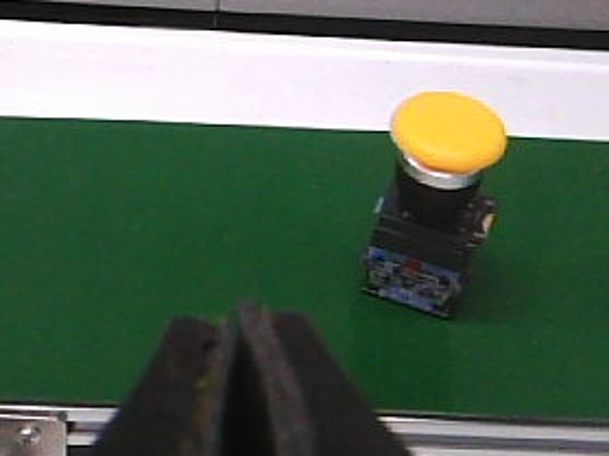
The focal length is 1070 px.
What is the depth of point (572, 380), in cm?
36.5
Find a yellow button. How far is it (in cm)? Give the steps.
Pixel: (448, 132)
Opposite edges: (391, 133), (505, 133)
Size in the image = 505 - 391 = 114 px
Real size ~ 3.6 cm
Depth = focal length * real size / size in the image = 1070 * 3.6 / 114 = 33.8 cm
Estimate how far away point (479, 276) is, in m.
0.402
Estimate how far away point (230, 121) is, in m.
0.580
